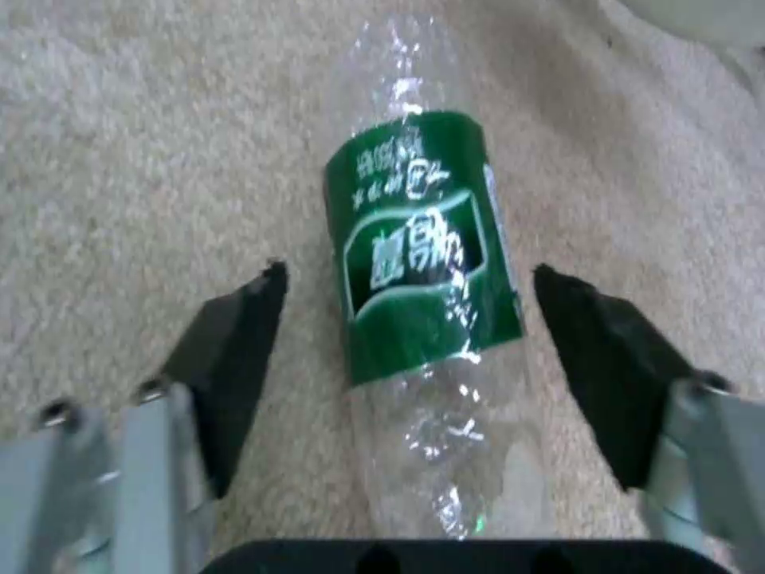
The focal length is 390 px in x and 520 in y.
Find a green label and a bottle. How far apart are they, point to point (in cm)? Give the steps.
Green label: pixel (429, 293), depth ≈ 11.2 cm
Bottle: pixel (434, 237), depth ≈ 11.3 cm
Difference in the image plane ≈ 1.2 cm
Depth difference = 11.3 - 11.2 = 0.1 cm
Total distance = √(difference in the image plane² + depth difference²) = √(1.2² + 0.1²) = 1.2 cm
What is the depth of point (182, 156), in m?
0.138
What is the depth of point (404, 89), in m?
0.124
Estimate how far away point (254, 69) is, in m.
0.163
